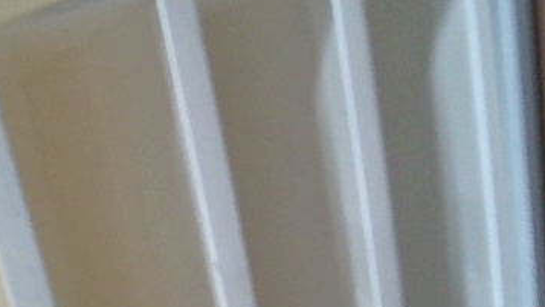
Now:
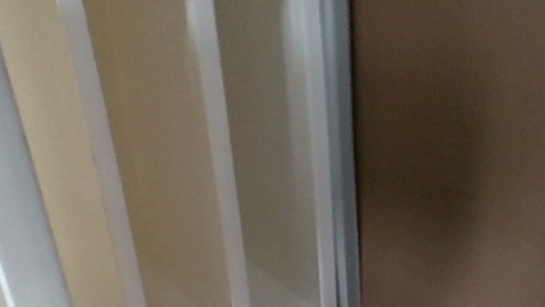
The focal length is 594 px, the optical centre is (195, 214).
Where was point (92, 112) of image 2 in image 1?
[212, 201]
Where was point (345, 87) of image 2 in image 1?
[535, 158]
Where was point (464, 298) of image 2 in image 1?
out of view
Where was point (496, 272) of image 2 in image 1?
out of view
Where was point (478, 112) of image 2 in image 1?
out of view
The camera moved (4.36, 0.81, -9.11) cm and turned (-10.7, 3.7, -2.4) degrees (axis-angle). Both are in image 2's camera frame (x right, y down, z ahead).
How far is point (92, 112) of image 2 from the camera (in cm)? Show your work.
Match in image 1: (212, 201)
Lens distortion: small
Without the rotation = (212, 201) rotated by (10.7, -3.7, 2.4) degrees = (176, 88)
Shift in x = 176 - 92 = 84 px
Pixels from centre = 176 - 195 = -19 px
Depth = (focal length * move right - pixels from centre * move ahead) / shift = (594 * 4.36 - (-19) * (-9.11)) / 84 = (2589.84 - 173.09) / 84 = 2416.75 / 84 = 28.8 cm
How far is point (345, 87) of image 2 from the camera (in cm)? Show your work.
Match in image 1: (535, 158)
Lens distortion: small
Without the rotation = (535, 158) rotated by (10.7, -3.7, 2.4) degrees = (500, 60)
Shift in x = 500 - 345 = 155 px
Pixels from centre = 500 - 195 = 305 px
Depth = (focal length * move right - pixels from centre * move ahead) / shift = (594 * 4.36 - 305 * (-9.11)) / 155 = (2589.84 - (-2778.55)) / 155 = 5368.39 / 155 = 34.6 cm
